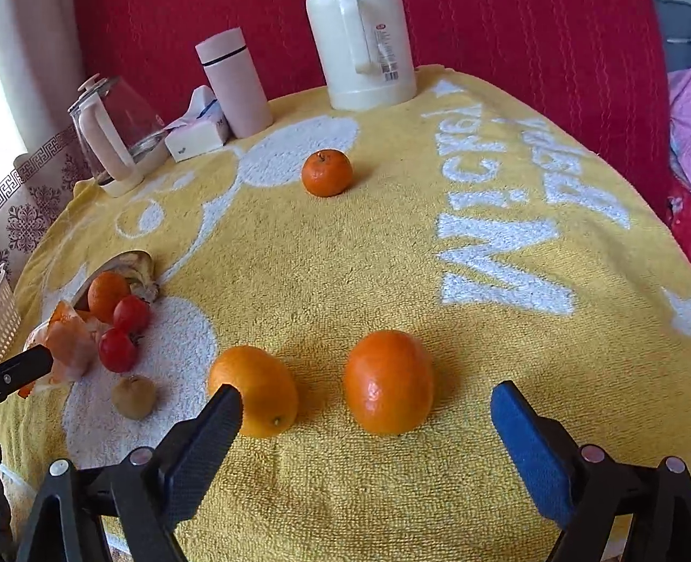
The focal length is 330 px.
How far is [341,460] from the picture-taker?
0.408ft

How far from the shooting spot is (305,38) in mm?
639

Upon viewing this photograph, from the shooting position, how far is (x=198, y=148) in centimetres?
42.5

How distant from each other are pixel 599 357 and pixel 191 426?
16.5 centimetres

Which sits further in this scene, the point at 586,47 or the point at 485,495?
the point at 586,47

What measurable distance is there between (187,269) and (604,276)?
0.29 metres

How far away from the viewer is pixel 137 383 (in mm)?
156

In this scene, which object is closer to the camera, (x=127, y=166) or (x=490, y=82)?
(x=127, y=166)

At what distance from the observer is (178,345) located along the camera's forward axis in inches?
7.57

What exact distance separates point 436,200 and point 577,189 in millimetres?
112

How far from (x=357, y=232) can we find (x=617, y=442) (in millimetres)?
192

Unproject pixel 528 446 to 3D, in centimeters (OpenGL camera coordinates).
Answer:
(5.1, -4.7, -7.5)

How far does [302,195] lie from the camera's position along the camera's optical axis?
0.27 m

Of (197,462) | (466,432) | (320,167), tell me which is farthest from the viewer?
(320,167)

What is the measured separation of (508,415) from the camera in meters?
0.09

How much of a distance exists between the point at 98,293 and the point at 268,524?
20.8cm

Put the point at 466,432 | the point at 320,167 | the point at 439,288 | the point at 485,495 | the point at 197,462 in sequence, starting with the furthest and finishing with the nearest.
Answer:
the point at 320,167, the point at 439,288, the point at 466,432, the point at 485,495, the point at 197,462

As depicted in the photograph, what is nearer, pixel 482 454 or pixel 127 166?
pixel 482 454

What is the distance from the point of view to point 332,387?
0.491 feet

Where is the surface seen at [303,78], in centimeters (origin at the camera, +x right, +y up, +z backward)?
(-11.0, 49.5, -70.3)

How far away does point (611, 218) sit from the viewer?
0.565 ft

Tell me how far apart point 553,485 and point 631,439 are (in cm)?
7.5

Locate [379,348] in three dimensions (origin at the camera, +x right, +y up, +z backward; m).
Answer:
(0.012, -0.025, -0.119)
